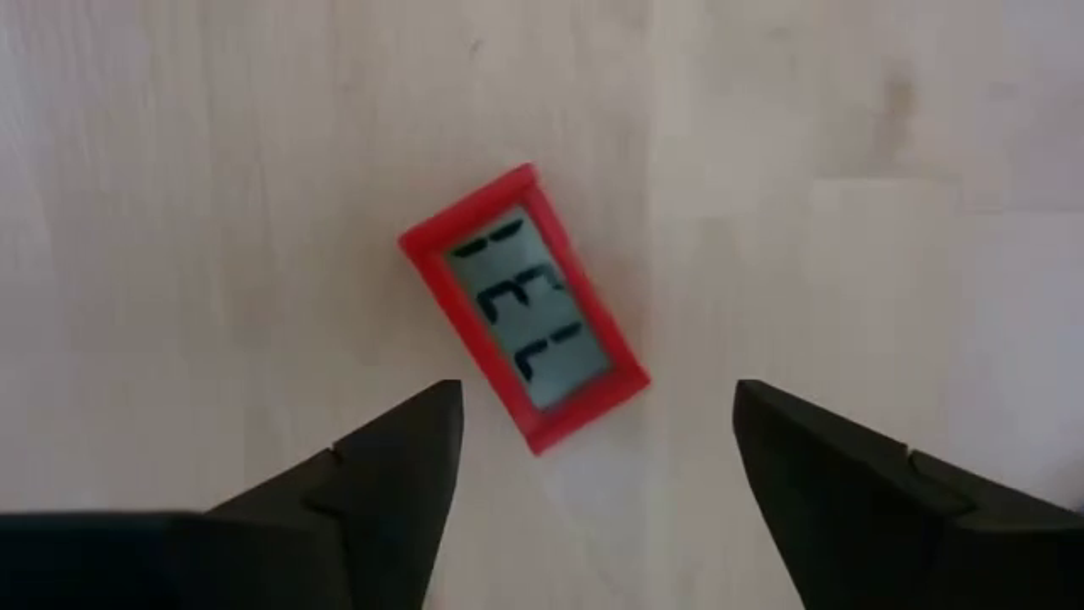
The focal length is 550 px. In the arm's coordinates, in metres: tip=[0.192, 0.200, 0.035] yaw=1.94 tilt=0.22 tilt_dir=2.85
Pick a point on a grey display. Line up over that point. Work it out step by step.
Grey display: pixel (525, 309)
Going straight down, the gripper lands at: (570, 360)
Error right in the picture ≈ -0.012 m
Error up in the picture ≈ 0.014 m
Picture right, in the arm's axes = (cos(yaw), sin(yaw)) = (cos(1.94), sin(1.94)) = (-0.361, 0.933)
Picture up, in the arm's axes = (-sin(yaw), cos(yaw)) = (-0.933, -0.361)
Move = error right × picture right + error up × picture up = -0.012 × (-0.361, 0.933) + 0.014 × (-0.933, -0.361) = (-0.009, -0.016) m
New position = tip + move = (0.192, 0.200) + (-0.009, -0.016) = (0.183, 0.184) m
Length of the move = √((-0.009)² + (-0.016)²) = 0.018 m
Lined up to begin with (within 0.02 m)? 0.018 < 0.02, so yes
